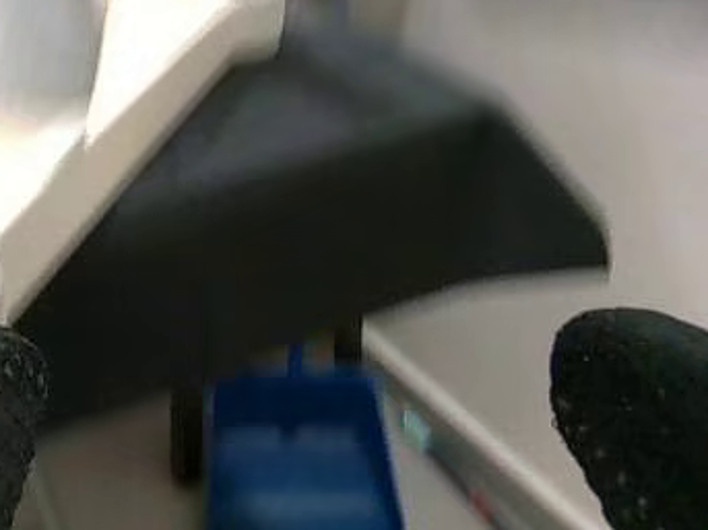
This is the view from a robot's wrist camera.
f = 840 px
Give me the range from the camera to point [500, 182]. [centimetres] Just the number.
48.0
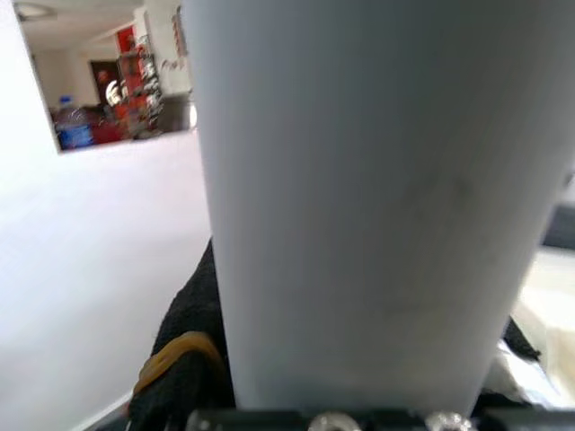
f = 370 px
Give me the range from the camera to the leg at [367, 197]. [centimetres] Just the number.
4.9
